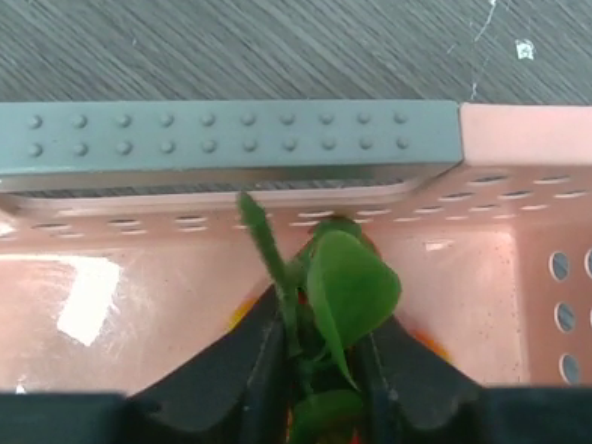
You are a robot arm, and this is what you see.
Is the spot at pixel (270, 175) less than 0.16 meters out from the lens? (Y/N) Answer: Y
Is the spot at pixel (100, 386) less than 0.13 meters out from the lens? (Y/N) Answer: N
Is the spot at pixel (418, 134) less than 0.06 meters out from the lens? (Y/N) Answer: N
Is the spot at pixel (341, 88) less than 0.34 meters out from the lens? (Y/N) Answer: Y
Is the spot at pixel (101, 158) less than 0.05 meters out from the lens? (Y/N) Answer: N
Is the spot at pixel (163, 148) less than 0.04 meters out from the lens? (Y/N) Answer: N
